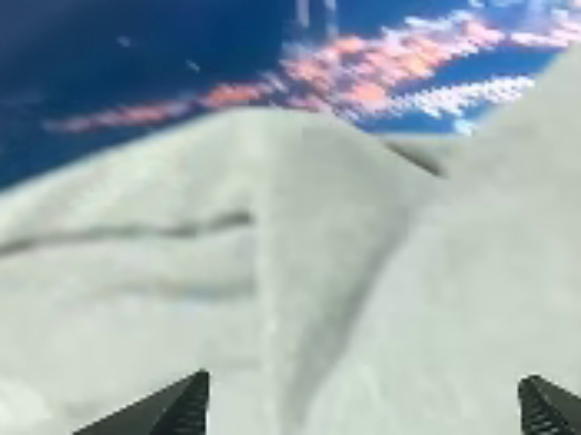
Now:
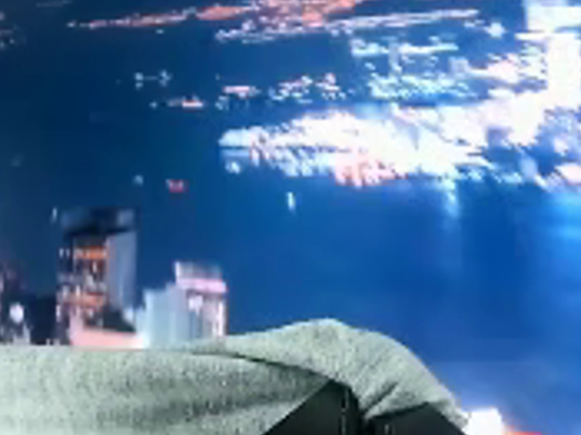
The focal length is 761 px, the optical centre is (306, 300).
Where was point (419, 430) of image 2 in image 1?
on the gripper
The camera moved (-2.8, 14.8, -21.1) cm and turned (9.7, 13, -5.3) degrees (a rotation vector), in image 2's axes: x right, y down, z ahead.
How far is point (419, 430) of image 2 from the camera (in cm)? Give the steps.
Same point in image 1: it moves with the camera, so can't triangulate
Depth ≈ 13.9 cm
